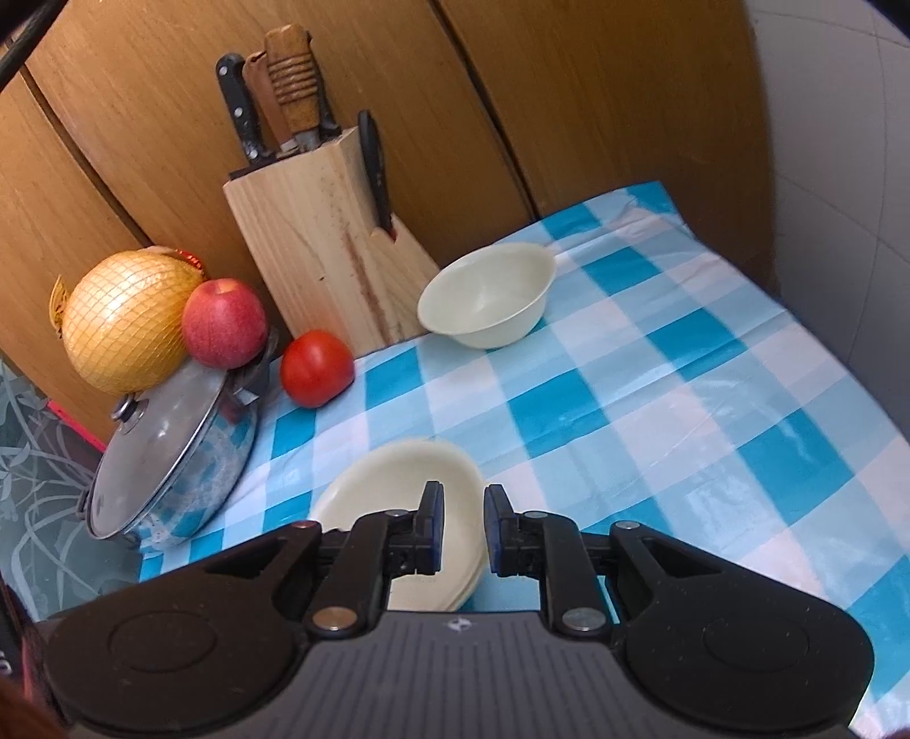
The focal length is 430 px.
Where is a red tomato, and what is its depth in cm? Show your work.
Location: (317, 365)
Edges: (294, 340), (336, 396)
Span in pixels = sqrt((336 - 294)**2 + (396 - 340)**2) = 70 px
True span ~ 6.4 cm
Distance = focal length * true span / span in pixels = 430 * 6.4 / 70 = 39.3 cm
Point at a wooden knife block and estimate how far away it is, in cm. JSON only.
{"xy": [305, 211], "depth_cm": 30.5}
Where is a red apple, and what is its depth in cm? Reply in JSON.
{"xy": [226, 324], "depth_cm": 31.4}
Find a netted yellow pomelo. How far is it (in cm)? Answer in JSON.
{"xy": [118, 324], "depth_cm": 28.6}
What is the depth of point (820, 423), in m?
0.18
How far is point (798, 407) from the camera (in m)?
0.19
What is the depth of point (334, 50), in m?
0.28
